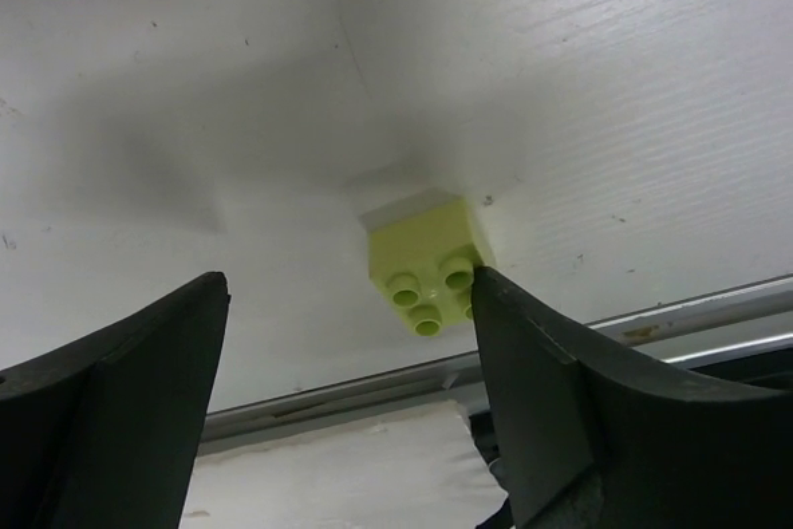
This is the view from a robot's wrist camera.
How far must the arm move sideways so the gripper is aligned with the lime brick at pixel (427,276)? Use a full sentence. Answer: I need to move sideways to line up with the lime brick at pixel (427,276), and the move is 23 mm to the right.
